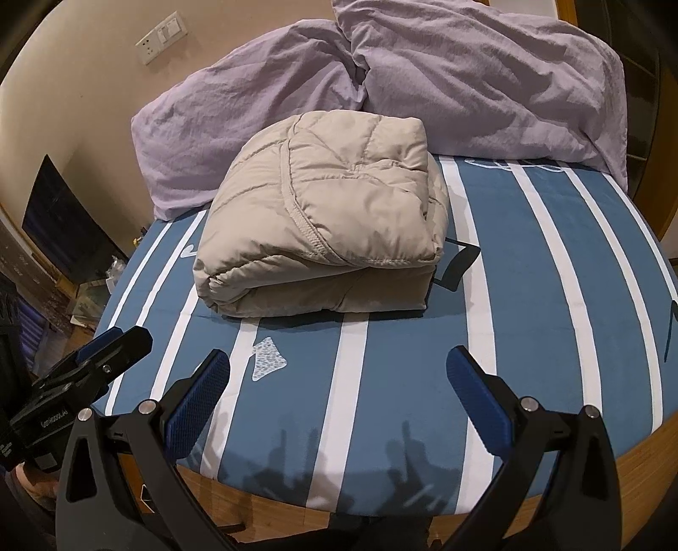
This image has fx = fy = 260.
is the bed located at (551, 321) closer than 0.4 m to the camera
Answer yes or no. Yes
please estimate depth for the spot at pixel (280, 77)
Use metres. No need to be exact. Leave out the unit. 0.37
How far from the camera would you say the spot at pixel (213, 312) is, in metres? No need to be exact. Leave out the unit. 0.34
Which one's further back, the spot at pixel (199, 141) or the spot at pixel (392, 340)? spot at pixel (199, 141)
Estimate the true distance between the bed located at (551, 321) and the spot at pixel (526, 299). Use metres. No need to be exact. Leave out the unit. 0.04
The spot at pixel (526, 299) or the spot at pixel (454, 266), farther from camera? spot at pixel (454, 266)
Tell me how far it is between the spot at pixel (199, 141) and the spot at pixel (213, 312). Use metres. No need to be exact. Leave out the unit. 0.37
